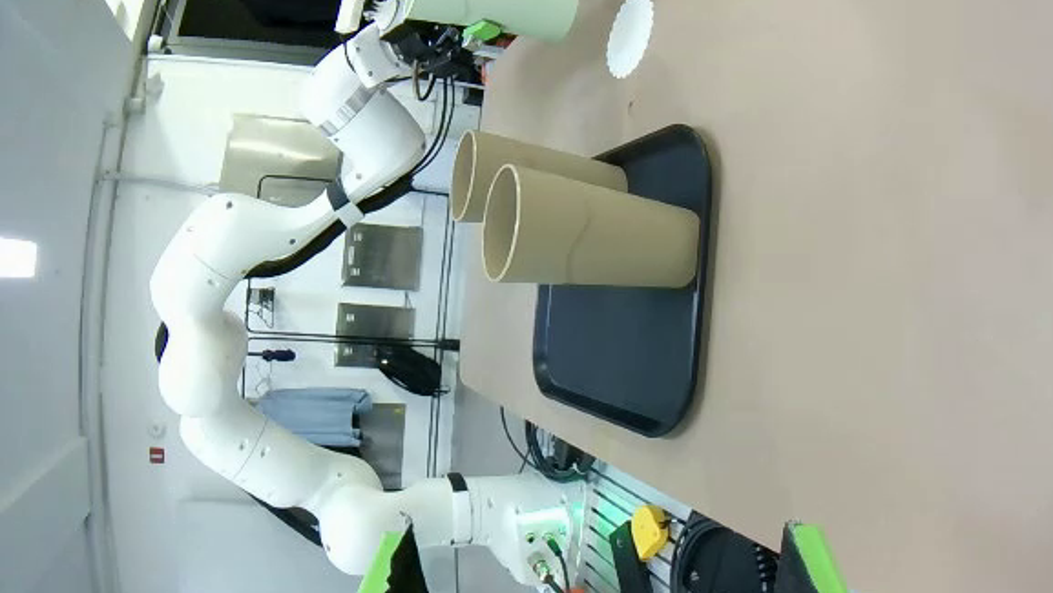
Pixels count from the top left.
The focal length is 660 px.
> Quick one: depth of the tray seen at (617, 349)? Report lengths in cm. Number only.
63.3
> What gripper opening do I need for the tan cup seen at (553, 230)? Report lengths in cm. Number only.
7.2
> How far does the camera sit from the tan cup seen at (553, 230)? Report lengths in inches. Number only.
17.5
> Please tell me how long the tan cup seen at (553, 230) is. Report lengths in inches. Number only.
6.6
